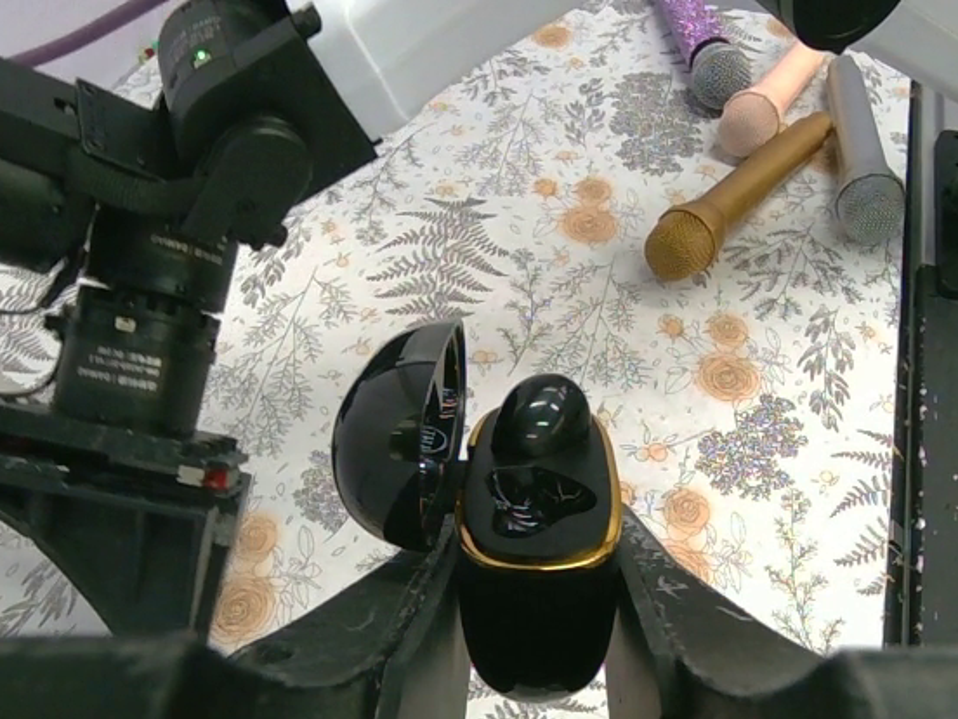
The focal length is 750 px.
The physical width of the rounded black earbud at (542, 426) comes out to 15 millimetres.
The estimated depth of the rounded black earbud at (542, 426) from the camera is 113 millimetres.
